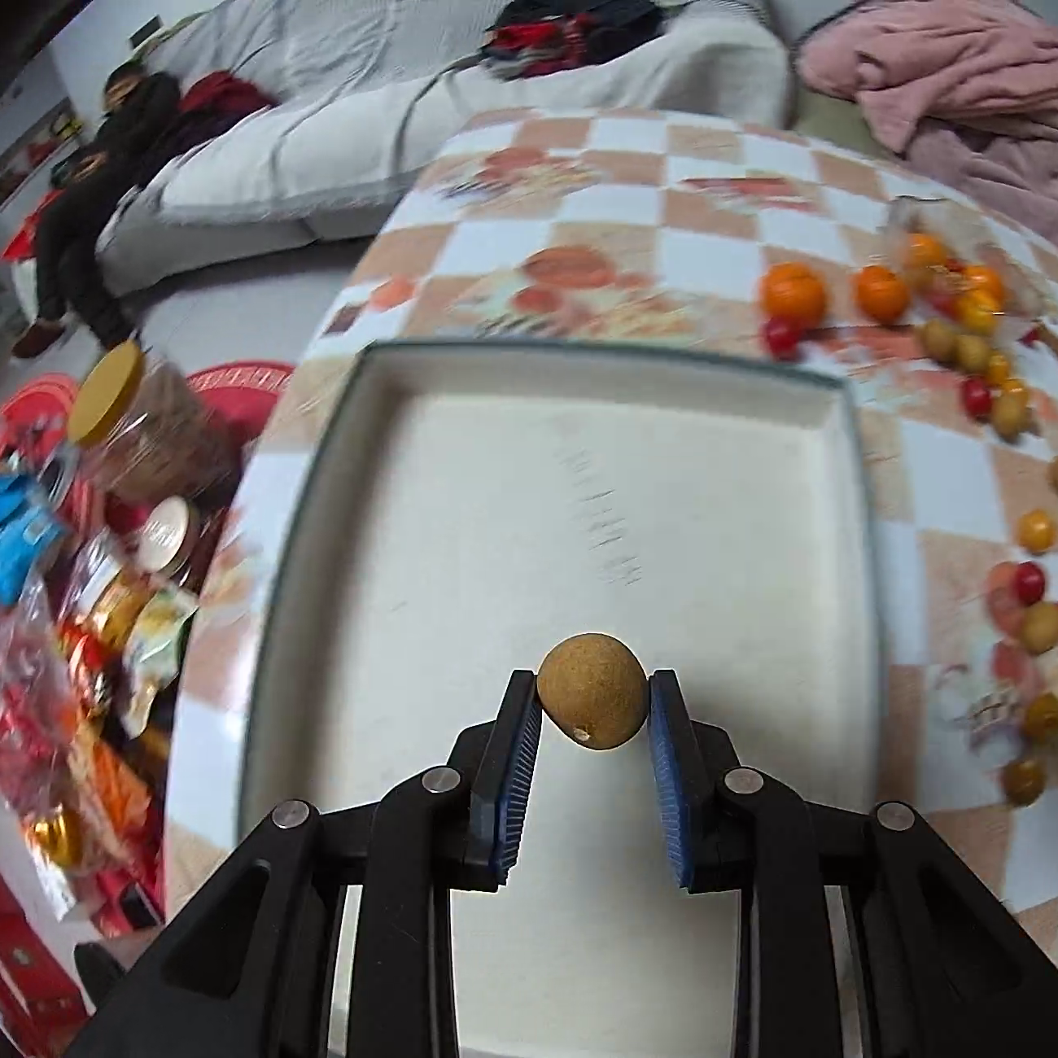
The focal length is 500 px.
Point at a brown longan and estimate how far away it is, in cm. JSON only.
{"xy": [591, 691], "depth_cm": 10.8}
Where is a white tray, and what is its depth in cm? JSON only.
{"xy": [853, 521], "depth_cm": 17.4}
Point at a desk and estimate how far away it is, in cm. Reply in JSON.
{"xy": [964, 570], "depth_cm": 19.0}
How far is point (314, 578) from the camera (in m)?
0.175
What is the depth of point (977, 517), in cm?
19.9
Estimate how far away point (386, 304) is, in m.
0.247
